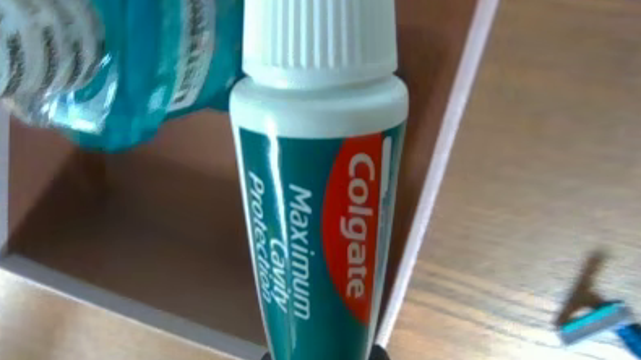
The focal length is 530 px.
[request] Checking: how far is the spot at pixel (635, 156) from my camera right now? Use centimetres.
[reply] About 25.9 centimetres from the camera.
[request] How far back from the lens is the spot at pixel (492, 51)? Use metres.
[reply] Somewhere near 0.260 metres.
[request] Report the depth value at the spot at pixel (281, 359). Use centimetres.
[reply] Somewhere near 7.5 centimetres.
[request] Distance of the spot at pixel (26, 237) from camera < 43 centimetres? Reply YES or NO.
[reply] YES
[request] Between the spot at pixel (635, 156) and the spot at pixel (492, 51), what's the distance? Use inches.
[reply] Roughly 3.4 inches in a straight line.
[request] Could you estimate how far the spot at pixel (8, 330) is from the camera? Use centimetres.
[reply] Maybe 38.5 centimetres.
